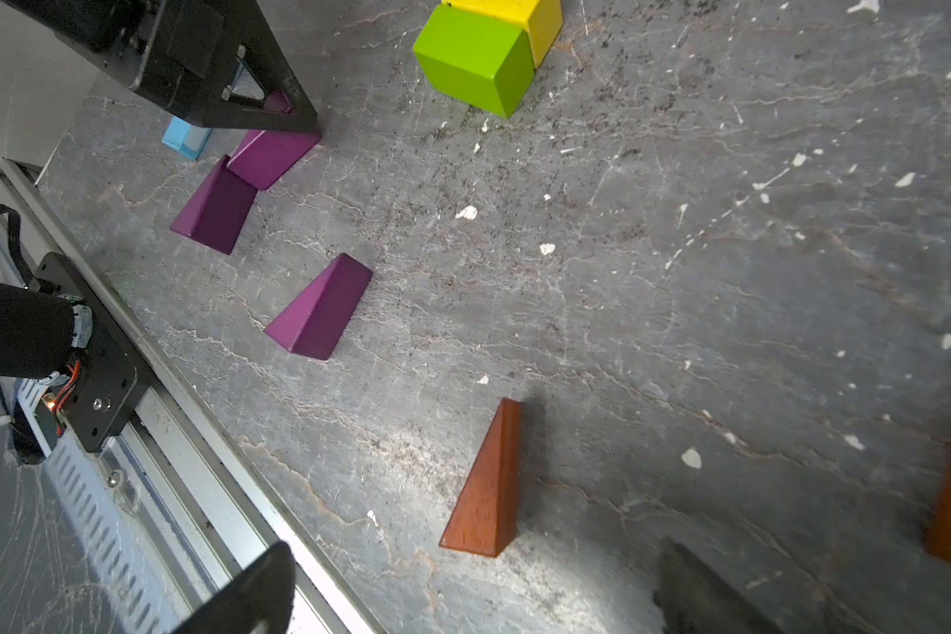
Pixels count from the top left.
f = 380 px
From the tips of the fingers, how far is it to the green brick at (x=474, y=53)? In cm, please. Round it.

Roughly 22 centimetres.

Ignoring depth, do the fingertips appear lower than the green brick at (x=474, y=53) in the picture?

Yes.

